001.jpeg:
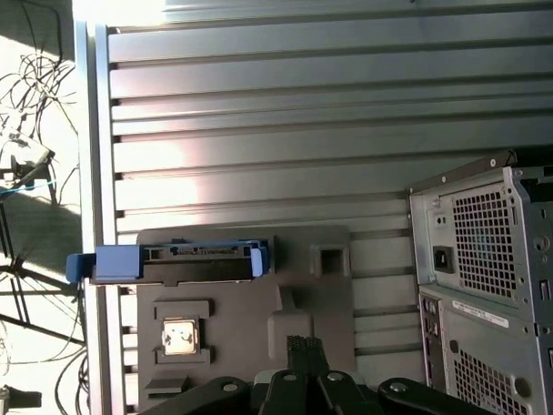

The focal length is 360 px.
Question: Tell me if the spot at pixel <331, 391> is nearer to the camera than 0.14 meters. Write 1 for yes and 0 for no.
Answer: 1

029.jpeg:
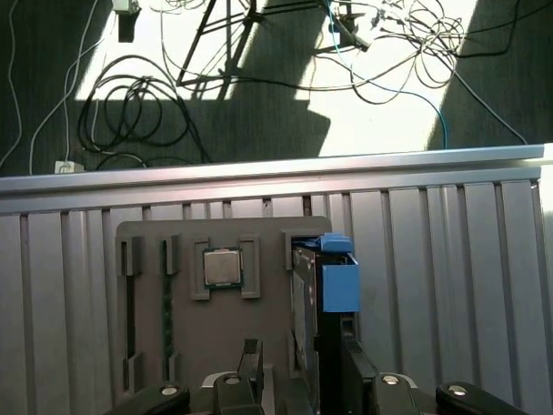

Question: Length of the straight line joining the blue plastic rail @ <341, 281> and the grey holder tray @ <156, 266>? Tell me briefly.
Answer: ~0.193 meters

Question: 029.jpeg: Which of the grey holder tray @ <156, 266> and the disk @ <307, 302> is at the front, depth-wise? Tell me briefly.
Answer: The disk, I think.

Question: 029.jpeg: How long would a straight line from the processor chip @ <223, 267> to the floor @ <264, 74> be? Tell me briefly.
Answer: Roughly 1.031 meters.

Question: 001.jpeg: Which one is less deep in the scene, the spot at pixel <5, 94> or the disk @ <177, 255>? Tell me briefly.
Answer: It's the disk @ <177, 255>.

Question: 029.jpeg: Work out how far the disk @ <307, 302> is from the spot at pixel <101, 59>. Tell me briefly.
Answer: Close to 1.302 meters.

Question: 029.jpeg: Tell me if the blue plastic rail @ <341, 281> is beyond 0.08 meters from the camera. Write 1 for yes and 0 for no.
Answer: 1

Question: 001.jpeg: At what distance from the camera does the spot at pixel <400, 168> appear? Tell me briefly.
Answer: It's 0.381 meters away.

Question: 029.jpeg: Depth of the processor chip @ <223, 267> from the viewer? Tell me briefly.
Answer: Around 0.335 meters.

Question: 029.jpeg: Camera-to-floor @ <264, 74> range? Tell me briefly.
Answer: Looks like 1.231 meters.

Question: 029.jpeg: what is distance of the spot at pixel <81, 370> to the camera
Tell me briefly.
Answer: The spot at pixel <81, 370> sits about 0.344 meters away.

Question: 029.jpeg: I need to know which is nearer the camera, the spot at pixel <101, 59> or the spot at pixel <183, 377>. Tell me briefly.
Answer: The spot at pixel <183, 377> is nearer the lens.

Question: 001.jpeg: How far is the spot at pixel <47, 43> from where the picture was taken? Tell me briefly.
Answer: 1.240 meters.

